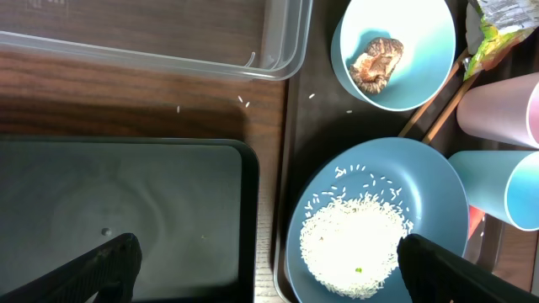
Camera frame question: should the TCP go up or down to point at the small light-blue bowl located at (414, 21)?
Move the hand up.
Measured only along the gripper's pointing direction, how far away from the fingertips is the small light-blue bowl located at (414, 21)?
About 231 mm, forward only.
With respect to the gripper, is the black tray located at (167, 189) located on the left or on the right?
Left!
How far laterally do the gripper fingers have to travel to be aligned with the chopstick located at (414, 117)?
161 mm right, roughly.
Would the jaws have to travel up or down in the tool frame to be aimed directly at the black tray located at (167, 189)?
It's down.
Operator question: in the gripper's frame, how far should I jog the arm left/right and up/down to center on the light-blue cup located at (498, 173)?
Go 215 mm right and 59 mm down.
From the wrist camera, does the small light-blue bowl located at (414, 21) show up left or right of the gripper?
My answer: right.
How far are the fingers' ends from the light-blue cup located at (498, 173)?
Something like 269 mm.
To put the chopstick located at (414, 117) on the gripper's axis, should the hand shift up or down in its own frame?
You'd move down.
